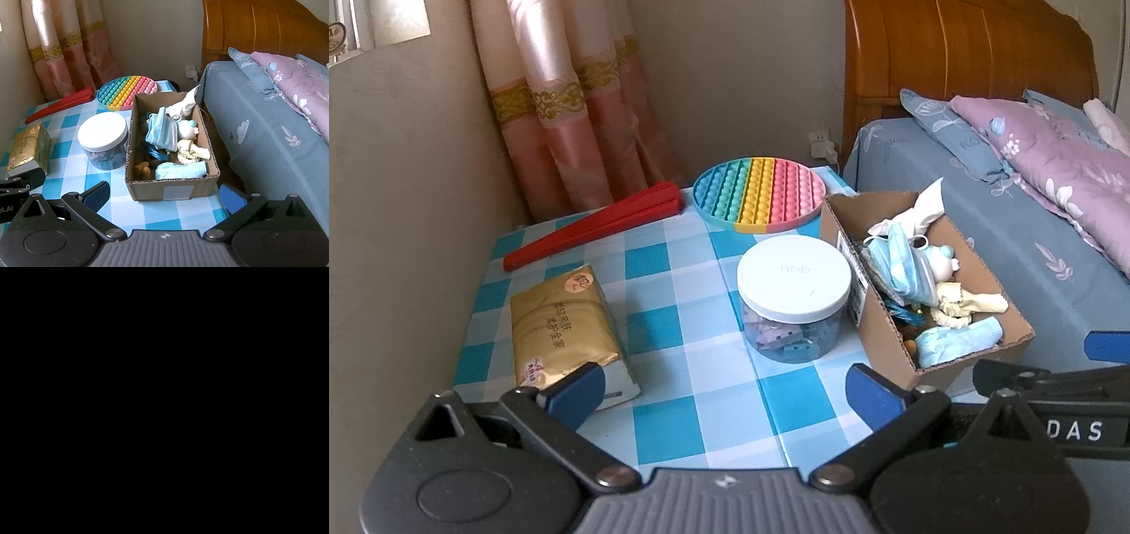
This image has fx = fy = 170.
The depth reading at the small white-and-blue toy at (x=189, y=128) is 0.323 m.
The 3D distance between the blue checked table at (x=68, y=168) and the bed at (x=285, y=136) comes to 0.683 m.
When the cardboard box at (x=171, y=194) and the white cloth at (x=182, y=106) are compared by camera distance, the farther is the white cloth.
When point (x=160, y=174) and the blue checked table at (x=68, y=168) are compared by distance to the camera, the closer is point (x=160, y=174).
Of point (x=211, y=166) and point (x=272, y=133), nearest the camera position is point (x=211, y=166).
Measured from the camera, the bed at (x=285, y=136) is 0.513 m away.
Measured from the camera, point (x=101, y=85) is 0.830 m away.
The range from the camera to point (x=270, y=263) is 0.035 m.
